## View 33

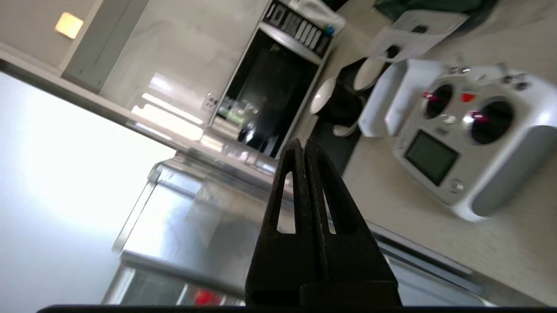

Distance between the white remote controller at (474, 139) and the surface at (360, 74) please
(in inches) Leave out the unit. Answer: 16.9
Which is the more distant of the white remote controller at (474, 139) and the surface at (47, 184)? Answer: surface at (47, 184)
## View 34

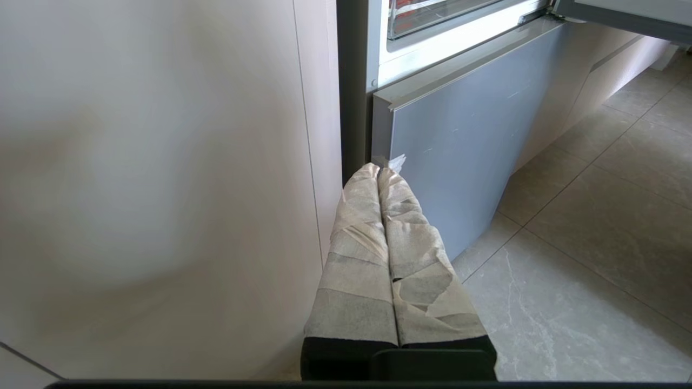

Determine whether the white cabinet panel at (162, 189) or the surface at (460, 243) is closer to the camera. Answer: white cabinet panel at (162, 189)
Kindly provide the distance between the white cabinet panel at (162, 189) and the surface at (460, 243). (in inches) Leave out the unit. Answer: 37.5
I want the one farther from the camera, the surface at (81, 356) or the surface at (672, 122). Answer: surface at (672, 122)
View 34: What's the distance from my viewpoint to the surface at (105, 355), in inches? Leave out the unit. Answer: 20.9
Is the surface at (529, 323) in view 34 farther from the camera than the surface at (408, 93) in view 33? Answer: yes
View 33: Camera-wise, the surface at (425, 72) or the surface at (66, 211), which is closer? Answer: surface at (425, 72)
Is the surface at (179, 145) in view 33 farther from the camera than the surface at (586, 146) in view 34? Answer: no
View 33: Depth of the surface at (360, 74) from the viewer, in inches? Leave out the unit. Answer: 27.7
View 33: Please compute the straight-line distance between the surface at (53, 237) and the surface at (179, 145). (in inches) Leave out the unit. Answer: 13.1
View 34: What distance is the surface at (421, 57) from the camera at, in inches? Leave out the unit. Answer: 23.9
